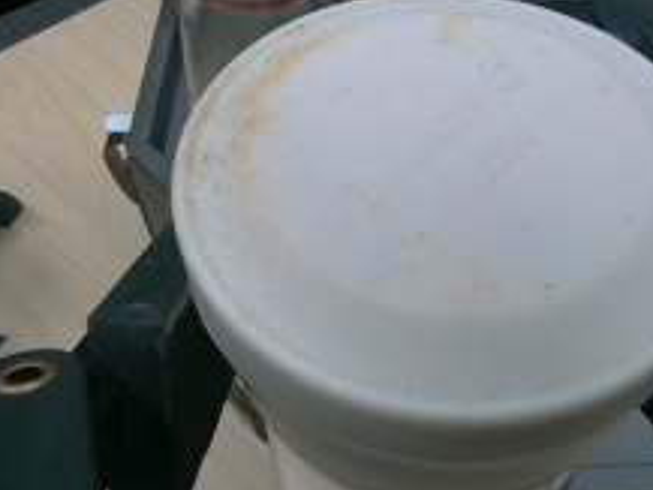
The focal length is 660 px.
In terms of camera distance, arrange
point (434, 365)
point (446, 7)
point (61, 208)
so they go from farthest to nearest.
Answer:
point (61, 208) → point (446, 7) → point (434, 365)

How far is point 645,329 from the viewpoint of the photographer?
0.197ft

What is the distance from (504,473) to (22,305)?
0.383 m

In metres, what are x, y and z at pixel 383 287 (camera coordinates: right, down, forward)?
(0.006, 0.004, 0.063)

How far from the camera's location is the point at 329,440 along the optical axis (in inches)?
2.62

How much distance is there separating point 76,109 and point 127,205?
0.106 m

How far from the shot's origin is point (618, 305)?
2.41 inches

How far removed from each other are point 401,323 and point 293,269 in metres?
0.012

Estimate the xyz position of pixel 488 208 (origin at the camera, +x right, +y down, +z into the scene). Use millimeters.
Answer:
(17, -4, 67)

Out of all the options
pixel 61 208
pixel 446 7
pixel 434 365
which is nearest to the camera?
pixel 434 365

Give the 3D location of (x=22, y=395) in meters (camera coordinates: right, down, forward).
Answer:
(-0.030, 0.015, 0.068)

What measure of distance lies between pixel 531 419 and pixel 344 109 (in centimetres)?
3.9

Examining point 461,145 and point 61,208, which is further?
point 61,208

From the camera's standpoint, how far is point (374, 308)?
62 mm

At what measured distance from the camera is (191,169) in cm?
7.1

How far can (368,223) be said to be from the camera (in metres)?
0.066

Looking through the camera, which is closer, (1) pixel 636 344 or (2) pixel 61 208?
(1) pixel 636 344

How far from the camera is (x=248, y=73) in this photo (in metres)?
0.078

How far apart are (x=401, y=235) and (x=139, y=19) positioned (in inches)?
21.68

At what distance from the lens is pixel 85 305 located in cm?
39.4

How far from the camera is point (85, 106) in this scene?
1.613 ft

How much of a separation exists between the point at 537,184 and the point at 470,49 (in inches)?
0.83

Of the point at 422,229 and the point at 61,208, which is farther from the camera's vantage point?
the point at 61,208
